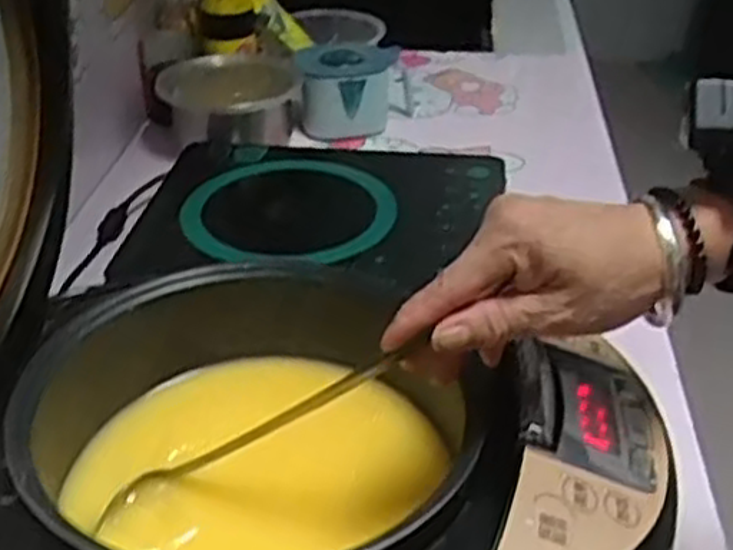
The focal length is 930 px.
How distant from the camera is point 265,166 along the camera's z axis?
0.954m

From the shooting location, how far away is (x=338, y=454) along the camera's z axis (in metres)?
0.509

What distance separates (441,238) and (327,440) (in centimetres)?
37.0

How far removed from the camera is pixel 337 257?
31.93 inches

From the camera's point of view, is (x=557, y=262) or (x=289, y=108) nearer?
(x=557, y=262)

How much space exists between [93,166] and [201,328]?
456 millimetres

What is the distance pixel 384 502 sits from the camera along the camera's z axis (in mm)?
501

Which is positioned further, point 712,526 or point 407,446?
point 712,526

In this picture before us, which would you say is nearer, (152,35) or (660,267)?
(660,267)

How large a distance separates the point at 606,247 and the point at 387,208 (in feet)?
1.534

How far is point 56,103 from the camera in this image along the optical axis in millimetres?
525

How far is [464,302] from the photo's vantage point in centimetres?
40.4

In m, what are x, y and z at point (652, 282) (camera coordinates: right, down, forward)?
(0.118, 0.003, 0.395)

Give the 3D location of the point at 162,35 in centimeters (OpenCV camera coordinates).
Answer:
(-24.7, -29.0, 110.3)

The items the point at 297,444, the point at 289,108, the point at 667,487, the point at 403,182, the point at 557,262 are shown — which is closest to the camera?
the point at 557,262

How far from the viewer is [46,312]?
20.66 inches

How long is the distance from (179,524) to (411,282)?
0.371m

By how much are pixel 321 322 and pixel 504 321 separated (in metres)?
0.197

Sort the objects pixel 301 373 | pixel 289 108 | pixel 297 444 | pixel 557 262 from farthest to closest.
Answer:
pixel 289 108 > pixel 301 373 > pixel 297 444 > pixel 557 262

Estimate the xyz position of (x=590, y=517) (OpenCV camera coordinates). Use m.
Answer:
(0.093, 0.100, 0.403)

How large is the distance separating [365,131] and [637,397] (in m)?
0.673

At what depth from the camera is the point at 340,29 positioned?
1.265 m

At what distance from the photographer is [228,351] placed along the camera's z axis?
57.3 centimetres
